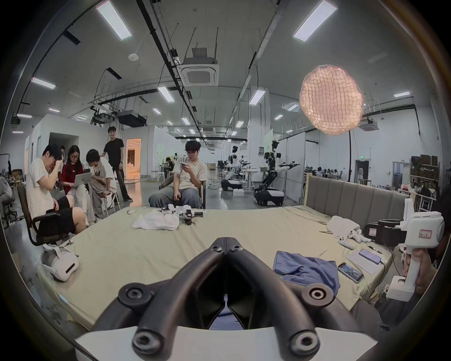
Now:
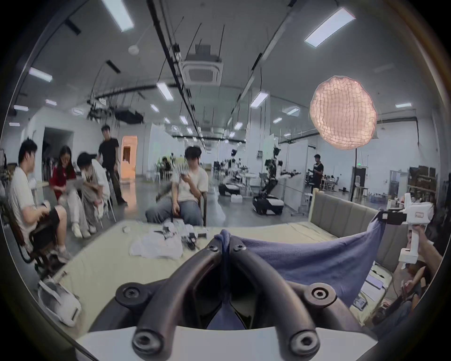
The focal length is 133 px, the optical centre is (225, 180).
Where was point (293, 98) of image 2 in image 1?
[291, 94]
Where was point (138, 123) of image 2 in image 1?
[141, 126]
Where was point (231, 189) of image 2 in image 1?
[233, 184]
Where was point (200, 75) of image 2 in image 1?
[198, 77]
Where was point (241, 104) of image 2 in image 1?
[241, 103]
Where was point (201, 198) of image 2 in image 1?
[201, 187]
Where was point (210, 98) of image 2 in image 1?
[210, 98]
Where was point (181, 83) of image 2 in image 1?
[181, 86]
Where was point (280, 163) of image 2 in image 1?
[278, 155]
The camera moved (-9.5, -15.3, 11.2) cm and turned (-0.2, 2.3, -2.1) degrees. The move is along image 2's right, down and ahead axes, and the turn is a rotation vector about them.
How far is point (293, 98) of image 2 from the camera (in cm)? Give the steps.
Same point in image 1: (291, 94)
Lens distortion: too large to triangulate
Depth ≈ 575.7 cm
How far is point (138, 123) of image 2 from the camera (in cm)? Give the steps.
Same point in image 1: (141, 126)
Lens distortion: too large to triangulate
Depth ≈ 593.7 cm
